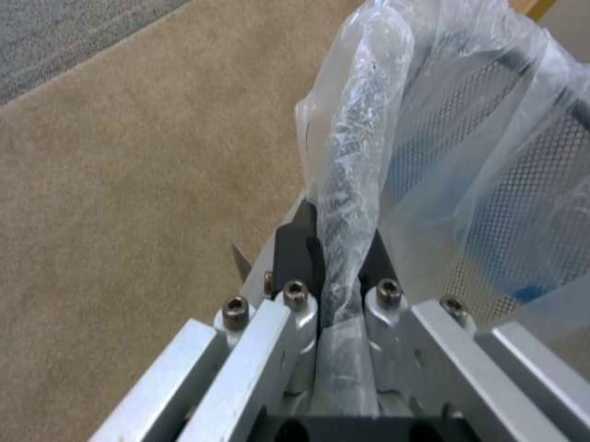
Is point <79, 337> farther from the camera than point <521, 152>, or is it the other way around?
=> Point <79, 337>.
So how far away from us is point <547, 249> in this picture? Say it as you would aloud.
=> Twenty centimetres.
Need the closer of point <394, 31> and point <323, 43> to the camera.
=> Point <394, 31>.
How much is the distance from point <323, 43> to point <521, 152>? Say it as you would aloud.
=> Sixty-three centimetres.
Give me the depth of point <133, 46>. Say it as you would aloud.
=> Fifty-four centimetres.
